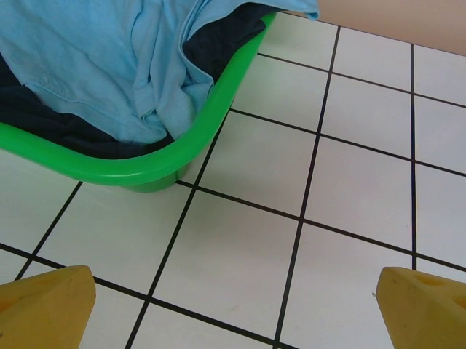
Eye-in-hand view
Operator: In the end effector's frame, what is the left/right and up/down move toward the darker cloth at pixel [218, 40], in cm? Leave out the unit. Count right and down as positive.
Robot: -1.2, -6.8
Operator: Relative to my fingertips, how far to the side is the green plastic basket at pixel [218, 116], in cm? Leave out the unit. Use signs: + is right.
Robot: -1.0
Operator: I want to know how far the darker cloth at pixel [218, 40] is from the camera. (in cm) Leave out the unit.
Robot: 20.7
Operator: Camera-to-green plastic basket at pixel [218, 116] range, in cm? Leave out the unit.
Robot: 18.4
